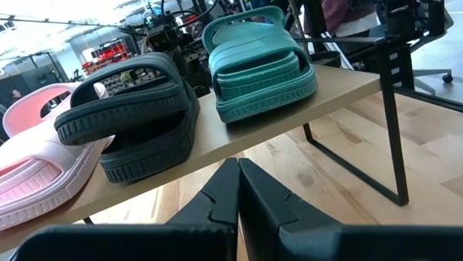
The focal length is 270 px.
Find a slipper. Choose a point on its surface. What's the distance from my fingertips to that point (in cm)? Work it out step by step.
Where the fingertips would meet: pixel (242, 172), depth ≈ 11.0 cm
Slipper: pixel (262, 70), depth ≈ 24.3 cm
Ahead = object depth − fingertip depth = 24.3 − 11.0 = 13.3 cm
Right of the fingertips ≈ 3.0 cm
Down from the fingertips ≈ -6.9 cm
Total distance = √(ahead² + right² + down²) = √(13.3² + 3.0² + (-6.9)²) = 15.3 cm
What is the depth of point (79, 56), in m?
4.013
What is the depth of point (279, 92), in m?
0.237
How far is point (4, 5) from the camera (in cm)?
372.7
